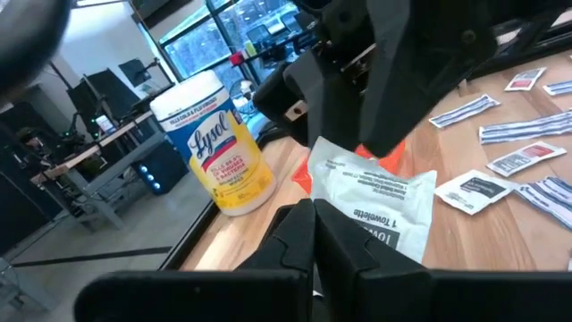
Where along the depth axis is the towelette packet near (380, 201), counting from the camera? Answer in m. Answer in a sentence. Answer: The z-distance from the camera to the towelette packet near (380, 201) is 0.116 meters.
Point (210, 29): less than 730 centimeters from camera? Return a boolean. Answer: true
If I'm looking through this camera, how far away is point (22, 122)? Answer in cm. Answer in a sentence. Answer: The depth of point (22, 122) is 377.5 centimeters.
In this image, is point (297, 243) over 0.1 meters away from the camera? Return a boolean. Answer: false
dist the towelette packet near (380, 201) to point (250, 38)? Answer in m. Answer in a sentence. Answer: The 3D distance between the towelette packet near (380, 201) and point (250, 38) comes to 4.887 meters.
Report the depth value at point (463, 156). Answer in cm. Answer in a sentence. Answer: From the viewpoint of this photo, point (463, 156) is 34.6 centimeters away.
